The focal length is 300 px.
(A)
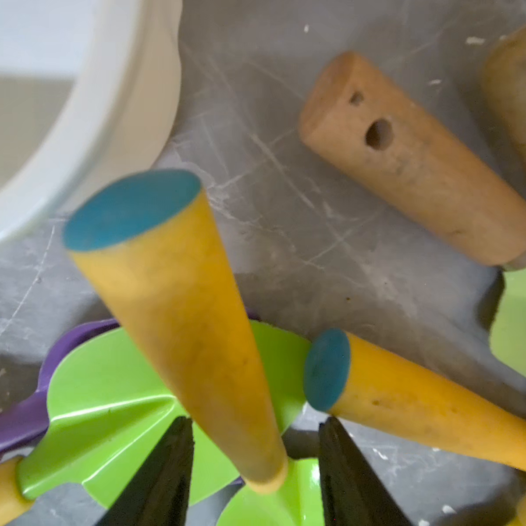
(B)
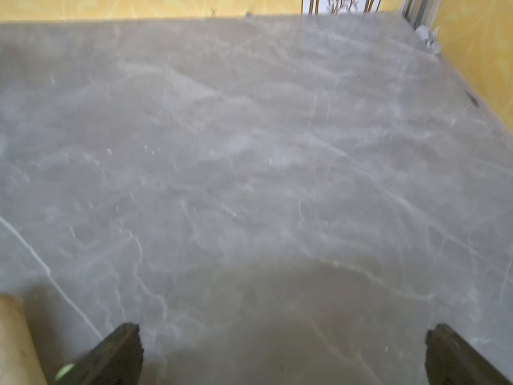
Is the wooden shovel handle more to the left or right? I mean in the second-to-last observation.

right

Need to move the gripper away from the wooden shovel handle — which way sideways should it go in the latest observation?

right

